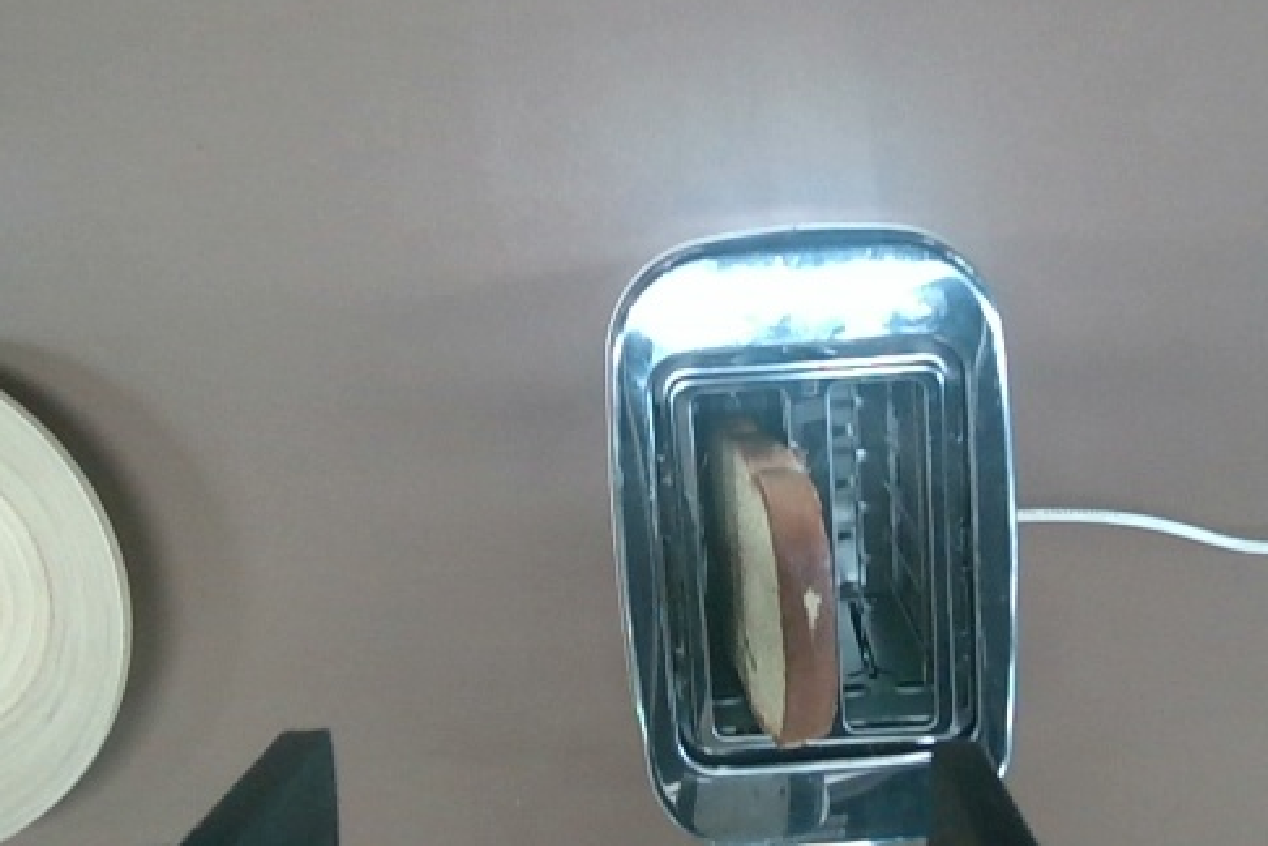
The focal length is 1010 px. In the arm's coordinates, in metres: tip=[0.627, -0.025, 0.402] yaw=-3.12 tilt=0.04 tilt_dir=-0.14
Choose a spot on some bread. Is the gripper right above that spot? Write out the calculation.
Bread: at (770, 518)
Where the gripper would land: (701, 483)
Offset right in the picture: about 0.026 m
Offset up in the picture: about -0.003 m
Picture right, in the arm's axes = (cos(yaw), sin(yaw)) = (cos(-3.12), sin(-3.12)) = (-1.000, -0.022)
Picture up, in the arm's axes = (-sin(yaw), cos(yaw)) = (0.022, -1.000)
Move = offset right * picture right + offset up * picture up = 0.026 * (-1.000, -0.022) + (-0.003) * (0.022, -1.000) = (-0.026, 0.002) m
New position = tip + move = (0.627, -0.025) + (-0.026, 0.002) = (0.601, -0.023) m
Length of the move = sqrt((-0.026)^2 + 0.002^2) = 0.026 m
Lined up (within 0.02 m)? 0.026 >= 0.02, so no
